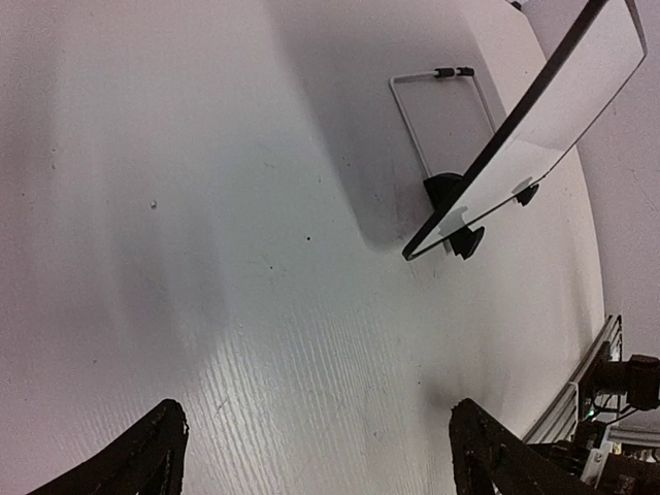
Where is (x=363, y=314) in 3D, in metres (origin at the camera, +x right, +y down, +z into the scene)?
(0.029, 0.051, 0.239)

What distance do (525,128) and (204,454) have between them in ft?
0.806

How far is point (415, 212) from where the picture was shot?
27.9 cm

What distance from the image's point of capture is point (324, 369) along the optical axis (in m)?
0.218

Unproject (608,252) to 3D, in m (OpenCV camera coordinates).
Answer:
(0.610, 0.023, 0.571)

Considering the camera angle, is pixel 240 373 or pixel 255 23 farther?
pixel 255 23

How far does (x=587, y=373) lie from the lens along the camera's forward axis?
44.8 centimetres

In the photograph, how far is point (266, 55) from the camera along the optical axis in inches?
8.92

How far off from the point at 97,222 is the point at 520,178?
30.7cm

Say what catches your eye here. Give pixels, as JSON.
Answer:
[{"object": "thin wire stand", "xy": [409, 126]}, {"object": "whiteboard", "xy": [536, 134]}]

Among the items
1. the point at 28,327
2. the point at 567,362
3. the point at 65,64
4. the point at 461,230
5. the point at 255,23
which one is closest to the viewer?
the point at 28,327

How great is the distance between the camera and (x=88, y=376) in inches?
5.74

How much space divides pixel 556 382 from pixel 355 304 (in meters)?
0.396

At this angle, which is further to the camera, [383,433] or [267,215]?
[383,433]

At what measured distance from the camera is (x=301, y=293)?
0.711 ft

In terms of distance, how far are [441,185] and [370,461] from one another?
0.229 metres

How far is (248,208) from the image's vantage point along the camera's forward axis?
0.676 feet

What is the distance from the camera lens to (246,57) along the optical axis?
0.715ft
